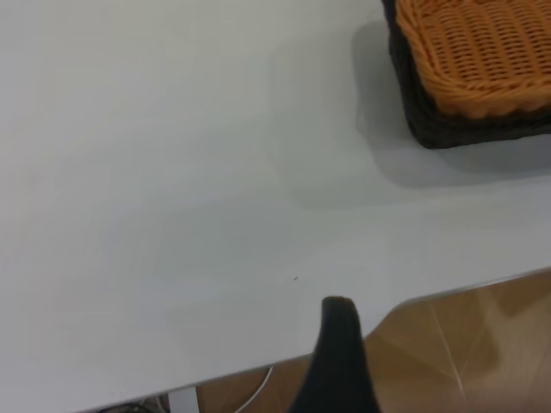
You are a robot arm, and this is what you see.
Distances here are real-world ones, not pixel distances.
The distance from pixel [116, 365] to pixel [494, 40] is 0.462 m.
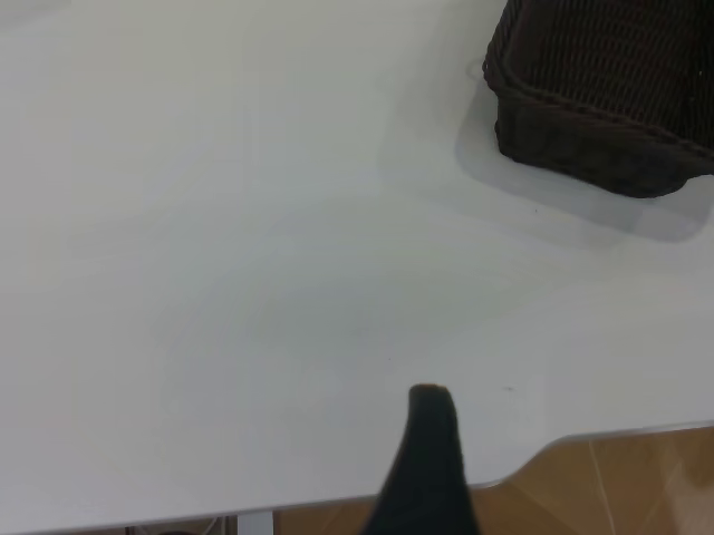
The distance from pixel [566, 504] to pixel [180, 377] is 1.085 m.
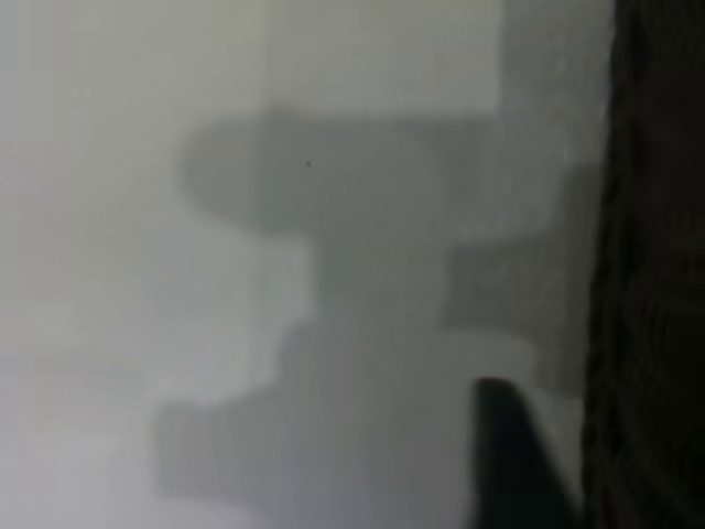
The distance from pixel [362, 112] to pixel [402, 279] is 0.049 m.
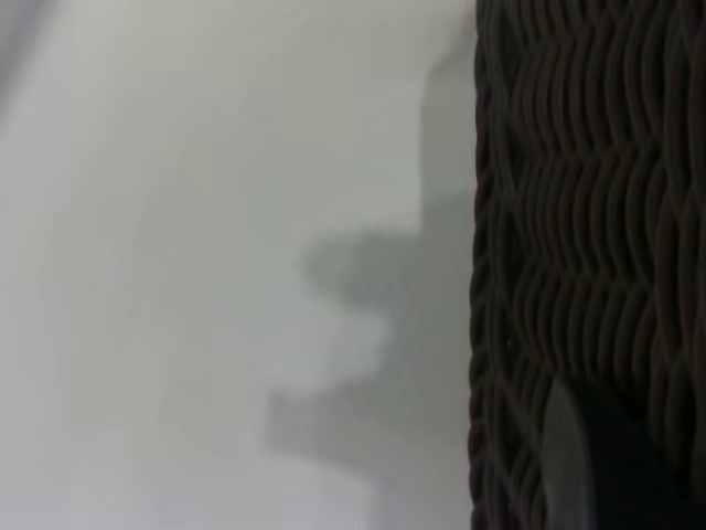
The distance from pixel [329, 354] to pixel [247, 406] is 0.046 m.
